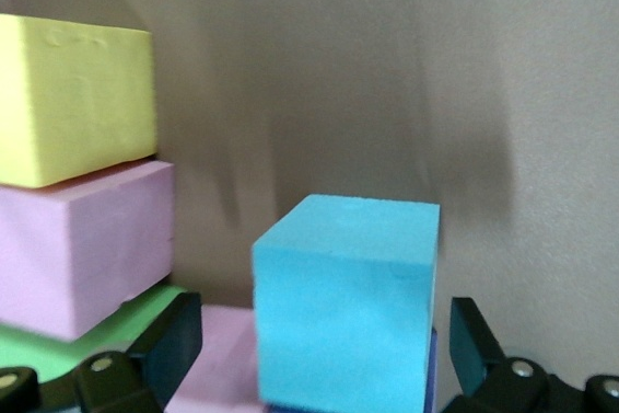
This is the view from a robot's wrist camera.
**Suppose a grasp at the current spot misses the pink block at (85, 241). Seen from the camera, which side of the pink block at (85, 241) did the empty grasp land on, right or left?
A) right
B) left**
A

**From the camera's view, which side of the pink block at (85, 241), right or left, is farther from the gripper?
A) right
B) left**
B

